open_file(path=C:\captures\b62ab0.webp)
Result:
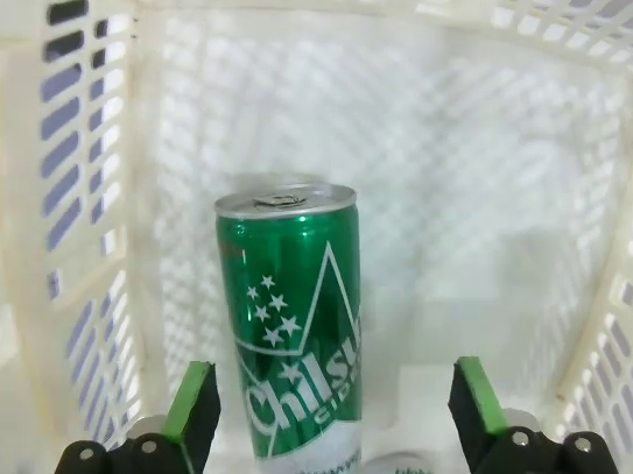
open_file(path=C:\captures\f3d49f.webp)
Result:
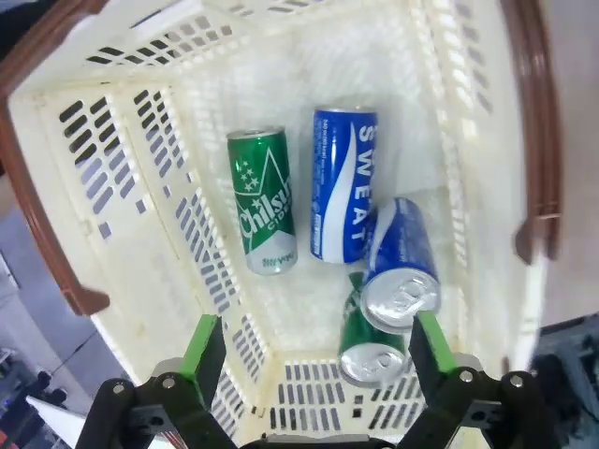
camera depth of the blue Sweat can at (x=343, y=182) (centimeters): 25.9
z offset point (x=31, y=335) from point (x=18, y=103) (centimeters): 198.6
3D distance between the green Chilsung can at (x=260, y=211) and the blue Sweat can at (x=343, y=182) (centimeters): 7.6
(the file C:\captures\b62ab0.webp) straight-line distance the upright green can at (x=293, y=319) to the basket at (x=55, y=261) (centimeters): 7.8
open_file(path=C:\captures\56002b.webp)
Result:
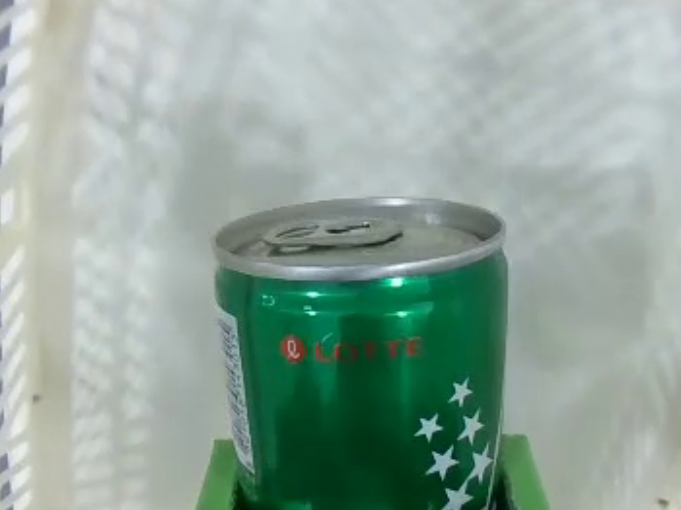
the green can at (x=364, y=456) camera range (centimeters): 10.9
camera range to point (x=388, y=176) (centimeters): 20.7
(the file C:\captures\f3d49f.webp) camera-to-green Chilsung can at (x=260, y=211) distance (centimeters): 28.8
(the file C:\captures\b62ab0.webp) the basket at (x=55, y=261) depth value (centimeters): 11.4
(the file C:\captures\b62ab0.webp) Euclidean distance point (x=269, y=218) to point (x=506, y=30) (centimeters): 12.2
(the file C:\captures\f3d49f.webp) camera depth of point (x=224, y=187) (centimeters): 34.0
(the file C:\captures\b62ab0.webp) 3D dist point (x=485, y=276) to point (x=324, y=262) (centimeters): 9.4
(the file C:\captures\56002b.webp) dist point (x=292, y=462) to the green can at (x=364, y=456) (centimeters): 1.2
